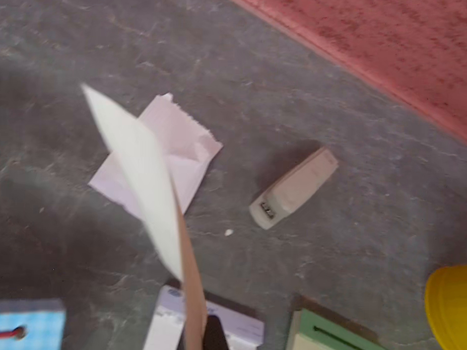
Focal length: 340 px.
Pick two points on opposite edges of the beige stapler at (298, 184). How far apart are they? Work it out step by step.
Real span ≈ 10.7 cm
Endpoints: (255, 222), (333, 155)
Span in the image = √((333 − 255)² + (222 − 155)²) = 103 px
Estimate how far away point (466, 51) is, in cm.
41.7
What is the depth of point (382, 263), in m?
0.360
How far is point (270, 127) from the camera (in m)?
0.397
